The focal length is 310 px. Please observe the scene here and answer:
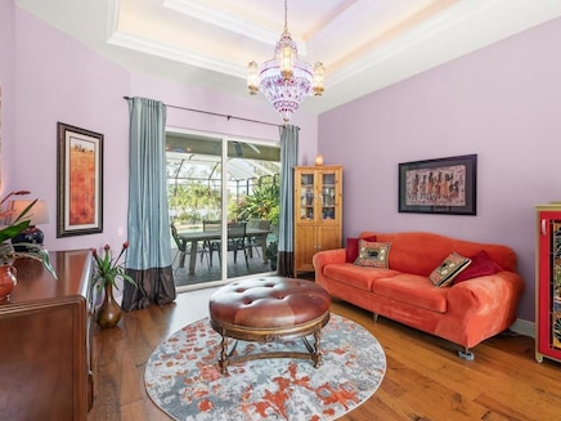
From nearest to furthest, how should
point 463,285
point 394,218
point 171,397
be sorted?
point 171,397 < point 463,285 < point 394,218

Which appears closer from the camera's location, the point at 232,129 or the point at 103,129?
the point at 103,129

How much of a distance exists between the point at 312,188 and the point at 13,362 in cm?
428

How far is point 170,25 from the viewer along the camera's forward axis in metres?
3.40

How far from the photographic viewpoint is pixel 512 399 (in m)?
1.98

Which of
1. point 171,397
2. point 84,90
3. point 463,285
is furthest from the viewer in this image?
point 84,90

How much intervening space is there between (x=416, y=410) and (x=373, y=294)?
4.76 ft

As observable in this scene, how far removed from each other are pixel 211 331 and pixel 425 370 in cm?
199

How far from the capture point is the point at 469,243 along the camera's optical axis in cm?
325

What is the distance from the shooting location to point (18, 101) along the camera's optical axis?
2663 mm

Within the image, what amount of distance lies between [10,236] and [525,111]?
3.99 metres

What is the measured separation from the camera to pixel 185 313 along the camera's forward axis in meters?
3.69

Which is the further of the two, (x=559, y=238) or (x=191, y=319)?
(x=191, y=319)

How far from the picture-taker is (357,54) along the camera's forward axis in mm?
3980

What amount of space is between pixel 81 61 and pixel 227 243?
114 inches

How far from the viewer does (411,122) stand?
3988mm

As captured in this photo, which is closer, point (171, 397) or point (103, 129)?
point (171, 397)

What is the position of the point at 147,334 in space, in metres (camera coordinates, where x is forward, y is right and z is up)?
(3.13, -1.32, -1.24)

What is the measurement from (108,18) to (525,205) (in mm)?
4338

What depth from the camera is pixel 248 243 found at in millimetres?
5421

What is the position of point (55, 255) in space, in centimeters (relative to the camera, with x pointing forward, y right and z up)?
(234, -165, -33)

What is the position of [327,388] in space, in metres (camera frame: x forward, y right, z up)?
(2.15, 0.34, -1.26)

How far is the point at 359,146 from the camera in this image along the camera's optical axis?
4.76m
